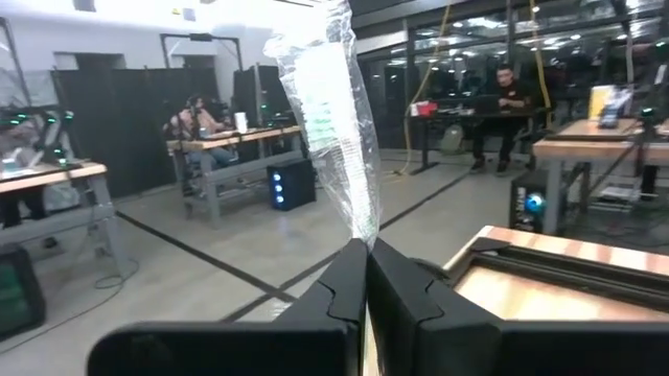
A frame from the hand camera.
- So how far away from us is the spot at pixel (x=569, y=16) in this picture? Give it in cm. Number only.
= 347.0
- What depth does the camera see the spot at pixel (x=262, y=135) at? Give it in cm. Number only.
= 342.2
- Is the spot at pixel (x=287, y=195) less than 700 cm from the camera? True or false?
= True
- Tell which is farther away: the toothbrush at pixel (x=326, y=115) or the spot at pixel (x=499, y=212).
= spot at pixel (x=499, y=212)
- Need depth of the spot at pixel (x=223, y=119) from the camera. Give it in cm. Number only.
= 368.6
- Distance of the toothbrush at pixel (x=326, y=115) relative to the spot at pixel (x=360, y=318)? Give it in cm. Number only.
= 5.8
